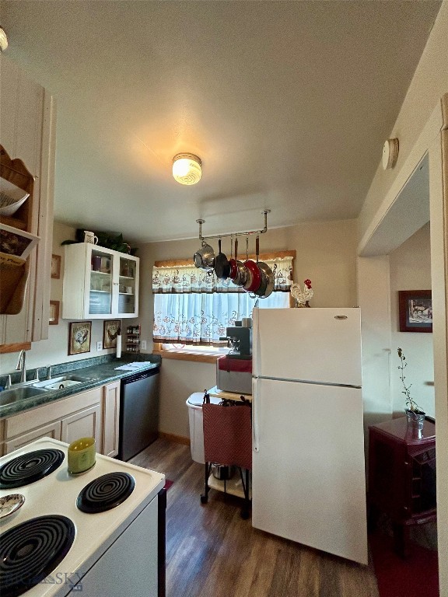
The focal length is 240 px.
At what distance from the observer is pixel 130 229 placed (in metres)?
2.57

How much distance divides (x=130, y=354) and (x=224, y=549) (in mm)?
2116

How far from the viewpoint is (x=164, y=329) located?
9.51ft

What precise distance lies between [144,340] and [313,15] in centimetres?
300

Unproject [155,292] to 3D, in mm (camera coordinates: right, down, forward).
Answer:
(-837, -72, 2926)

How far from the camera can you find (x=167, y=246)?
296 centimetres

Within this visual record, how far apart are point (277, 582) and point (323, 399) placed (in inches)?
39.7

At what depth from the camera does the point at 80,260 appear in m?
2.37

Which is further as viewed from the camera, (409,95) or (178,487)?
(178,487)

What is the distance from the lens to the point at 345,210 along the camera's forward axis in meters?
2.01

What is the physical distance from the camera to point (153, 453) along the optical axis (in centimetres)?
254

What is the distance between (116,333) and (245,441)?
6.74ft

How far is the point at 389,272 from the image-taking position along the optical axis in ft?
6.46

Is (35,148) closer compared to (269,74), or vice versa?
(35,148)

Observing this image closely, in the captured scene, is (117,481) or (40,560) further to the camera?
(117,481)

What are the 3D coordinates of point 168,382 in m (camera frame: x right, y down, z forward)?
(-0.66, 1.01, 2.84)

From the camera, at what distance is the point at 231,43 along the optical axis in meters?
0.73

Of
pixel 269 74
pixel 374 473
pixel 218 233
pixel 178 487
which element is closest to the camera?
pixel 269 74

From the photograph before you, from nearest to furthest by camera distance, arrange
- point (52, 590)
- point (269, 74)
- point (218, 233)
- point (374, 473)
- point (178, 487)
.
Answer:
point (52, 590)
point (269, 74)
point (374, 473)
point (178, 487)
point (218, 233)

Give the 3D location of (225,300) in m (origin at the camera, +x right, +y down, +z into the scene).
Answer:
(0.02, 0.02, 2.66)

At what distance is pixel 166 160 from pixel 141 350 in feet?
7.71

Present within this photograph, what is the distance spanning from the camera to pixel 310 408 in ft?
5.05

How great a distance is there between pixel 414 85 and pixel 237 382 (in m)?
1.90
